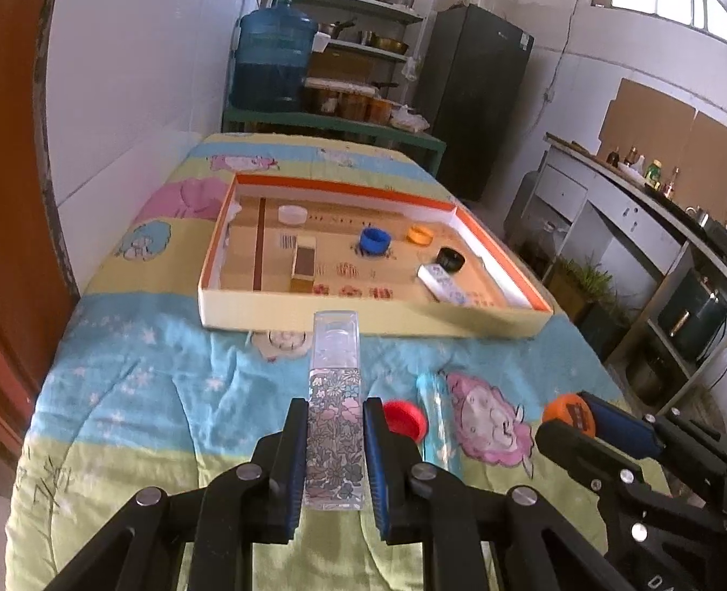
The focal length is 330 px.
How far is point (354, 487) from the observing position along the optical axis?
9.5 centimetres

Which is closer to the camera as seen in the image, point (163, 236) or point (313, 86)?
point (163, 236)

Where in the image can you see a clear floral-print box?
(335, 409)

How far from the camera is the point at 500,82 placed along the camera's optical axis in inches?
70.47

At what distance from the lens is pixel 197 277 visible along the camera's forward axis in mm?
242

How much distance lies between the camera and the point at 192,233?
0.959 ft

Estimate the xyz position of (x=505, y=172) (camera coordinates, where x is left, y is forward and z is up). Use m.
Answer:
(-1.087, 2.249, 0.946)

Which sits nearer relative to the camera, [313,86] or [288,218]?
[288,218]

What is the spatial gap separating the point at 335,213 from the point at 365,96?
3.049 ft

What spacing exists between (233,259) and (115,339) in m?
0.123

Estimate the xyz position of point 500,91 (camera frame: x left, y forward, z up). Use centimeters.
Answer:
(-97.0, 184.0, 142.5)

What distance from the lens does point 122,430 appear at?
131mm

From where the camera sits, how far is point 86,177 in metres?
0.184

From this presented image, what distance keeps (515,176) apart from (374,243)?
7.586 ft

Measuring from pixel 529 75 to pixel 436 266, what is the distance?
2542mm

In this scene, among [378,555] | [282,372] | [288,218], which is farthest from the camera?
[288,218]

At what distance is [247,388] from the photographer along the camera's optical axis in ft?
0.581

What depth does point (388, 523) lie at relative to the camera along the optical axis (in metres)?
0.063
